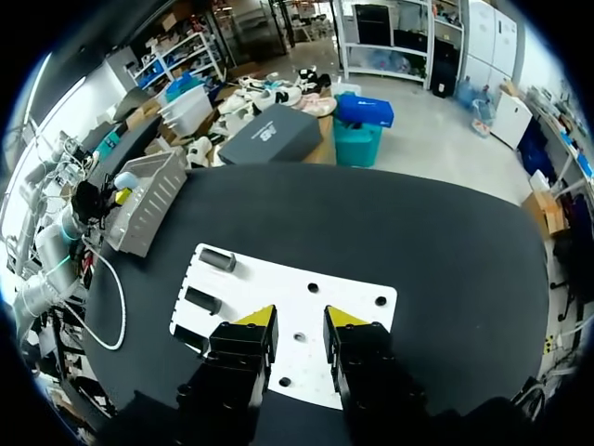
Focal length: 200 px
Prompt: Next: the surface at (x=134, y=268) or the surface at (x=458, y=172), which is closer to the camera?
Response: The surface at (x=134, y=268).

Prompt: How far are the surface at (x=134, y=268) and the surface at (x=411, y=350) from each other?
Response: Roughly 52.8 cm.

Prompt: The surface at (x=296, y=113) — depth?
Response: Roughly 61.9 cm.

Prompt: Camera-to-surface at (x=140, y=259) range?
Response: Roughly 32.2 cm.

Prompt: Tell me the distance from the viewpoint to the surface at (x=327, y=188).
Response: Roughly 29.8 cm.

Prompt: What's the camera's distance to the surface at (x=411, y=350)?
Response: Roughly 17.3 cm.

